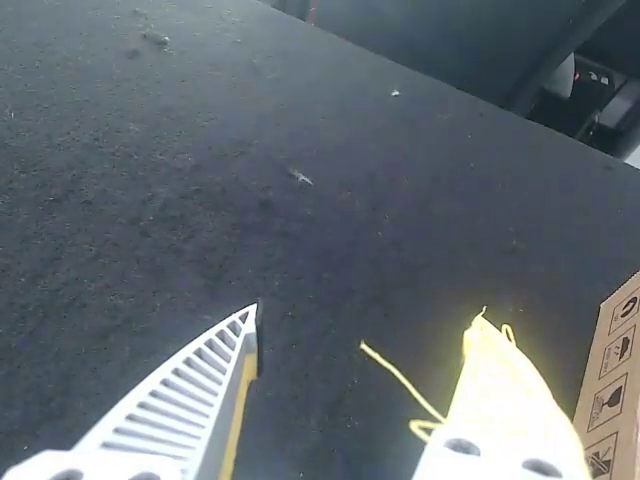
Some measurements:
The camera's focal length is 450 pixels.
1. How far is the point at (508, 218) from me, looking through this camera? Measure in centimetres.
31.3 cm
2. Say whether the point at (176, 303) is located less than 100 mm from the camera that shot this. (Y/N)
N
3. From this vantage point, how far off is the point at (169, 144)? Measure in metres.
0.292 m
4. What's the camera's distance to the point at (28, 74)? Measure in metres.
0.309 m
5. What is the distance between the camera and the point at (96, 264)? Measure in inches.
8.9 in
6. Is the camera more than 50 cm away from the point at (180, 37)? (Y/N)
N
